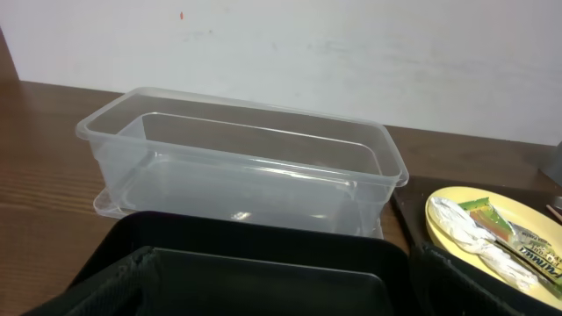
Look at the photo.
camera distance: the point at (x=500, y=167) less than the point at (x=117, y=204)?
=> nope
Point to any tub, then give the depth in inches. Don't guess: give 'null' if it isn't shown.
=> (x=246, y=167), 10.2 inches
